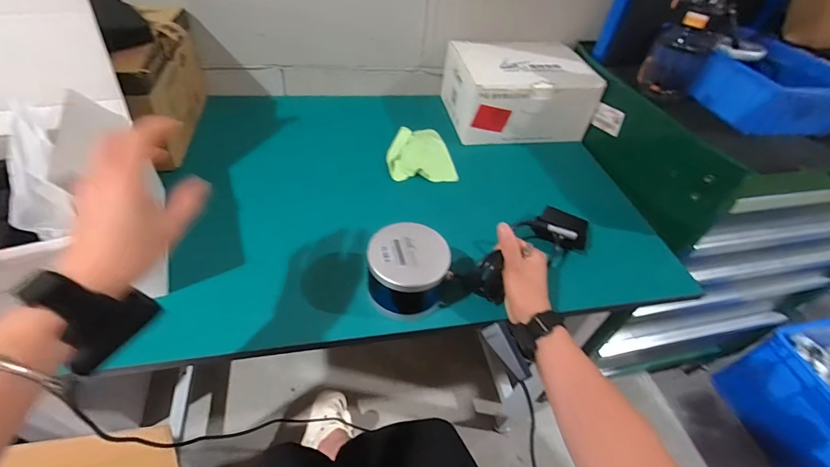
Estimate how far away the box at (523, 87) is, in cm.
82.9
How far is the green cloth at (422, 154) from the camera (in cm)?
74.8
